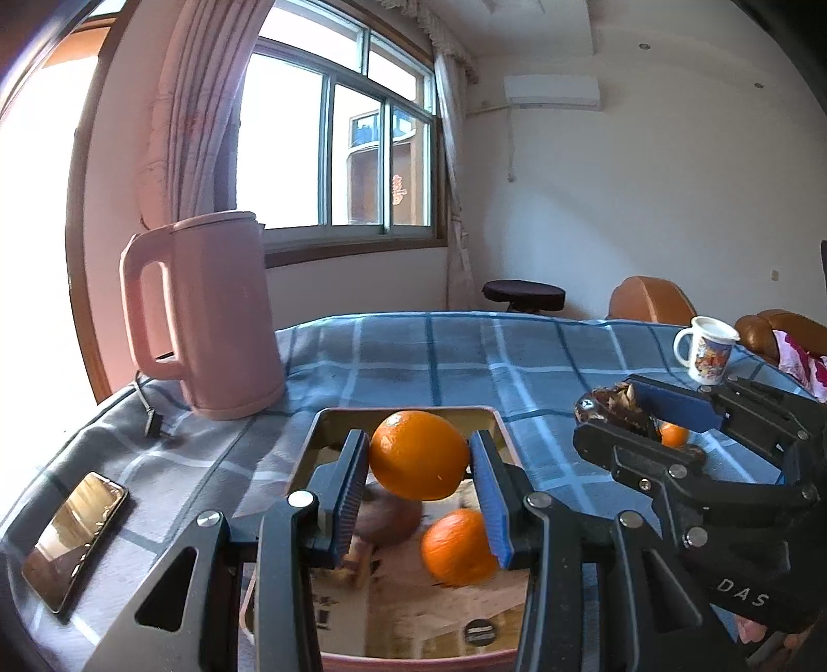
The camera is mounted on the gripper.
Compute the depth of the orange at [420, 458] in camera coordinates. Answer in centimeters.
11 centimeters
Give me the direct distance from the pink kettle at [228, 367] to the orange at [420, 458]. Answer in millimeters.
288 millimeters
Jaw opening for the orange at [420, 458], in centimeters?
4 centimeters
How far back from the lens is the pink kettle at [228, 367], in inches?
12 inches
